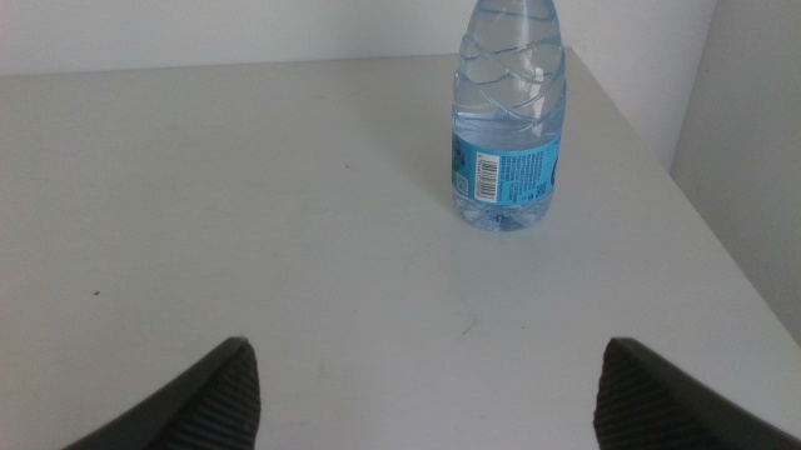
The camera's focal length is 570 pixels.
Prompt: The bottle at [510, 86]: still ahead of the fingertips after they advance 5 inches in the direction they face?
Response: yes

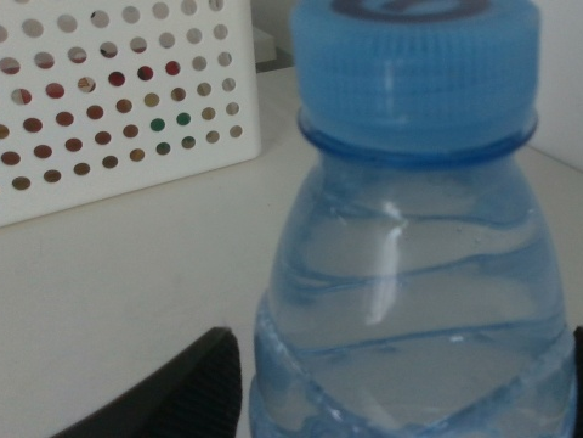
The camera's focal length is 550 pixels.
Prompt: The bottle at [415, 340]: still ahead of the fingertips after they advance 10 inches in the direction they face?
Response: no

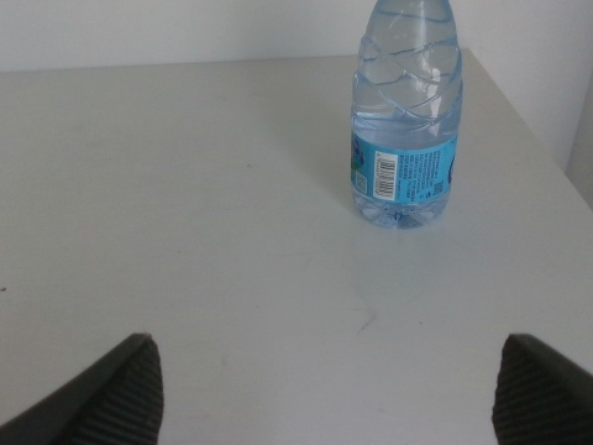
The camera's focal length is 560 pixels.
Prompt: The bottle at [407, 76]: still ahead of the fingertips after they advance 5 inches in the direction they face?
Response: yes

